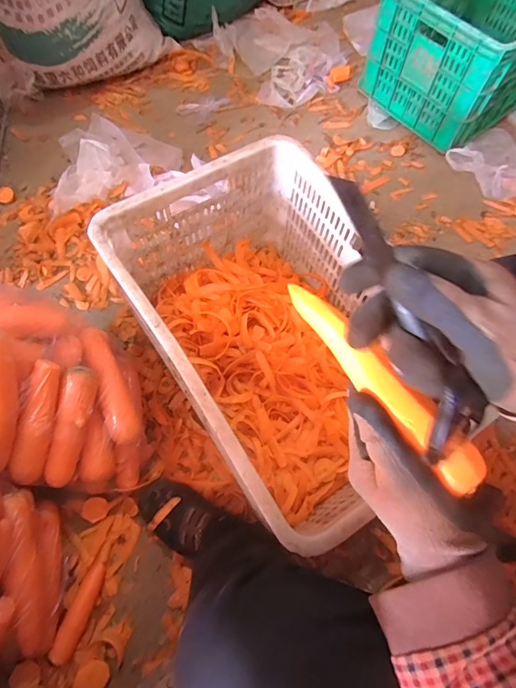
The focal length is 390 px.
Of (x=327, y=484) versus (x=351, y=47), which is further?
(x=351, y=47)

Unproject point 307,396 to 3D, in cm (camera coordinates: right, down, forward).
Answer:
(8.6, 9.1, 67.4)

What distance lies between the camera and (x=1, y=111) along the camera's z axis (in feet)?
3.094

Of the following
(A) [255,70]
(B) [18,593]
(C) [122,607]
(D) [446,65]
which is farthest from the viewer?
(A) [255,70]

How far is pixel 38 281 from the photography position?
80.8 cm

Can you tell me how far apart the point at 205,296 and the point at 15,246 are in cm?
48.2

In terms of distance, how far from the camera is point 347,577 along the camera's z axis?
25.09 inches

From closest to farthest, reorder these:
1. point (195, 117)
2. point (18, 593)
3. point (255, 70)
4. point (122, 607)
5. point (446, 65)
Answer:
point (18, 593) < point (122, 607) < point (446, 65) < point (195, 117) < point (255, 70)

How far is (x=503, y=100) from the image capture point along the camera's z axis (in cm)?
98.6

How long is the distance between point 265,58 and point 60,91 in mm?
575

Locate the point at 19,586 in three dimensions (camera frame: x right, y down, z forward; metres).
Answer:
(-0.296, 0.301, 0.480)

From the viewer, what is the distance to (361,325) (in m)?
0.245

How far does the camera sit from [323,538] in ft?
1.315

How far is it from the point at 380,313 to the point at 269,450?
1.482 feet

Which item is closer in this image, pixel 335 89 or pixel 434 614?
pixel 434 614

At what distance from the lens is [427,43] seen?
2.880ft

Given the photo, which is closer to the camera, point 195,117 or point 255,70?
point 195,117

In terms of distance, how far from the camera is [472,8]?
112.5cm

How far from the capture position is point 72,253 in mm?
838

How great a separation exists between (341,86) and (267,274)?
0.687 meters

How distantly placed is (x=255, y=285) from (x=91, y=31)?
0.769 m

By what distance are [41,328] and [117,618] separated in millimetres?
448

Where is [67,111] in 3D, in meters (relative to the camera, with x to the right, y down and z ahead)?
(-0.496, -0.605, 1.012)
